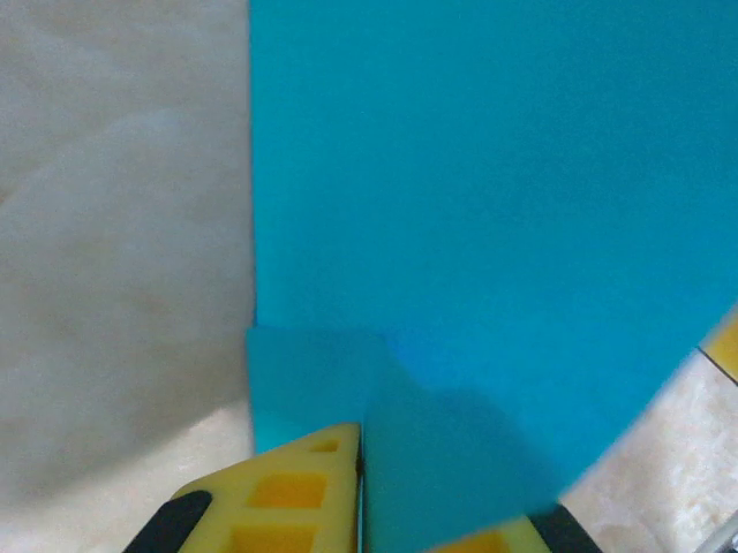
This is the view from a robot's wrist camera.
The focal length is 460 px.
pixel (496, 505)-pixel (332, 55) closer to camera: pixel (496, 505)
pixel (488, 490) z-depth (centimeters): 6
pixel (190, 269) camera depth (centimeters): 9
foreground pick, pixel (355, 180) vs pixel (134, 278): pixel (134, 278)
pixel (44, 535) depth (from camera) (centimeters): 9
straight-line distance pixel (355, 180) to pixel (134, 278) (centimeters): 5
